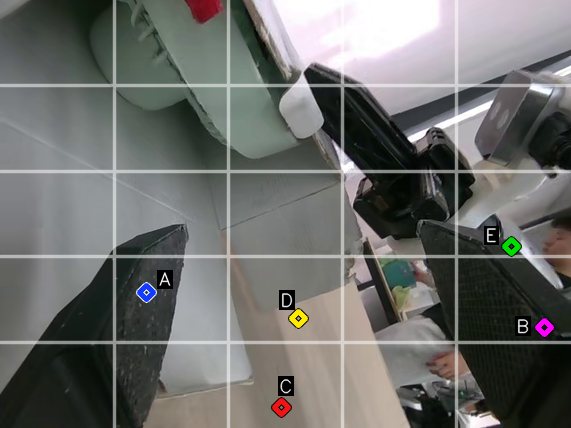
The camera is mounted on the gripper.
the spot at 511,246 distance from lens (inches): 2.9
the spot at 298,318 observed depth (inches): 11.7
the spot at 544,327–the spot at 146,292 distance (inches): 2.9
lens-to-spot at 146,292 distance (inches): 2.8
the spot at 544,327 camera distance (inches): 2.3
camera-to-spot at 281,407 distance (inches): 8.2
